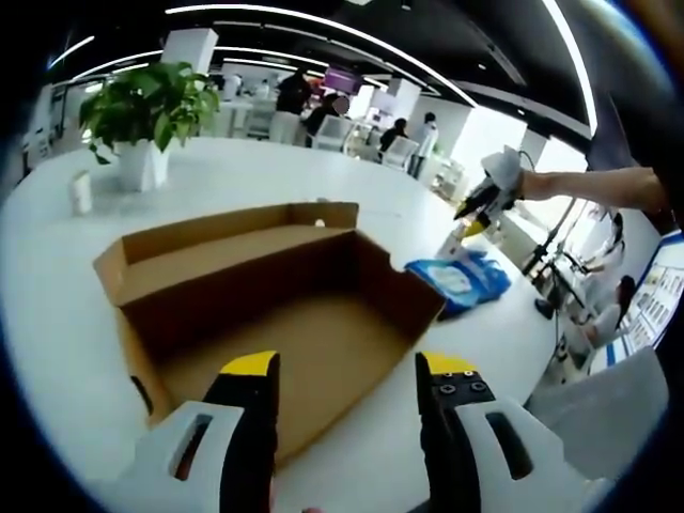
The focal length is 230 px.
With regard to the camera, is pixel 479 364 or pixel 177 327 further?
pixel 479 364

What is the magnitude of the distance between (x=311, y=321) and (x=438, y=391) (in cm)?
21.3

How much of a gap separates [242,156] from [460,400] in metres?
0.818

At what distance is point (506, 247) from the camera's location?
2.114 meters

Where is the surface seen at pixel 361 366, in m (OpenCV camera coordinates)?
(0.014, 0.127, 0.237)

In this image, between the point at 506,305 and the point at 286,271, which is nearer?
the point at 286,271

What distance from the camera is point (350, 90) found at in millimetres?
2695

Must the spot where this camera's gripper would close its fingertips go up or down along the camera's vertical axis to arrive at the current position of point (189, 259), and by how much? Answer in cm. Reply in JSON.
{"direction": "up", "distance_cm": 4.6}

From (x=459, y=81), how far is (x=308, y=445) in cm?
610.2

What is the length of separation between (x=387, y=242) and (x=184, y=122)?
0.523 m

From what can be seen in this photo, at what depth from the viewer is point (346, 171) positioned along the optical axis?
2.769 feet

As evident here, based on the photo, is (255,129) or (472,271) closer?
(472,271)

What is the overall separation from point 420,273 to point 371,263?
12.5 cm

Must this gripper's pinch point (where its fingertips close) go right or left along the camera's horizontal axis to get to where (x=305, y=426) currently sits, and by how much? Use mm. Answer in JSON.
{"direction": "left", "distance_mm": 39}

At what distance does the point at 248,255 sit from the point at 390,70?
6.789m

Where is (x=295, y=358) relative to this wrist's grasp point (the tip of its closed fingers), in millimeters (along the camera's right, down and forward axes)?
(-56, 61, 95)

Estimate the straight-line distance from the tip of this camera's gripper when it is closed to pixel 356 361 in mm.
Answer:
136

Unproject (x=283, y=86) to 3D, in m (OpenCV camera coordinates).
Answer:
(-0.779, -1.992, 2.042)

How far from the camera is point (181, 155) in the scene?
0.541m

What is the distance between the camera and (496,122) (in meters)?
3.900

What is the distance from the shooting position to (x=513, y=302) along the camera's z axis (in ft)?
1.571

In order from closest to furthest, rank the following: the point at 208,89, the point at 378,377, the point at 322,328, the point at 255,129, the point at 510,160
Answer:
the point at 378,377 → the point at 322,328 → the point at 510,160 → the point at 208,89 → the point at 255,129

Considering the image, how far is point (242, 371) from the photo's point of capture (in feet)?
0.279

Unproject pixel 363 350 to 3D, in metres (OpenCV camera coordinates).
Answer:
(0.017, 0.115, 0.256)

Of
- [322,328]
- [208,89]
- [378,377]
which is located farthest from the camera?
[208,89]

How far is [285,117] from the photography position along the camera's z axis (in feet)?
7.439

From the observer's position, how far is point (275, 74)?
169.93 inches
